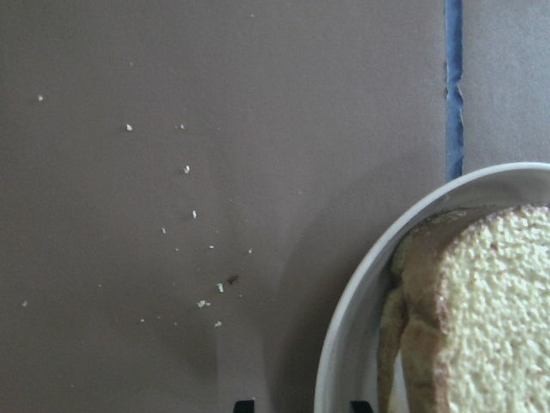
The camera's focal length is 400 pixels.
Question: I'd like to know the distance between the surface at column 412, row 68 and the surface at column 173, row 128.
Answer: Approximately 11.7 cm.

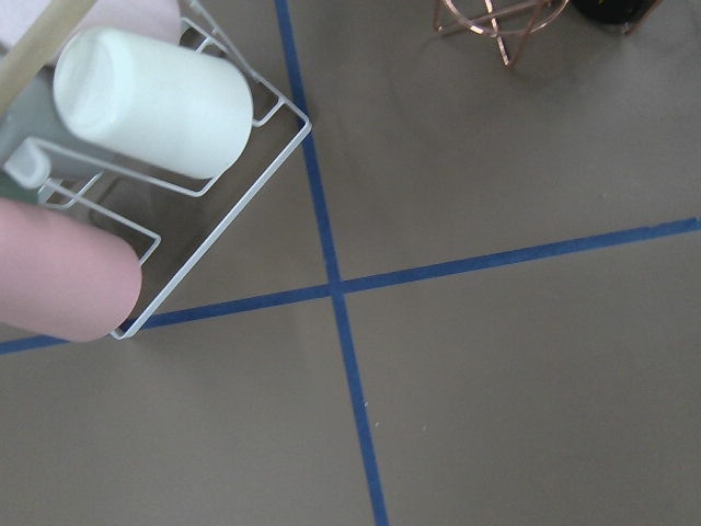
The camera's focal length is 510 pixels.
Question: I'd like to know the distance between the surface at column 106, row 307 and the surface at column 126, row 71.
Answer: Approximately 14.7 cm.

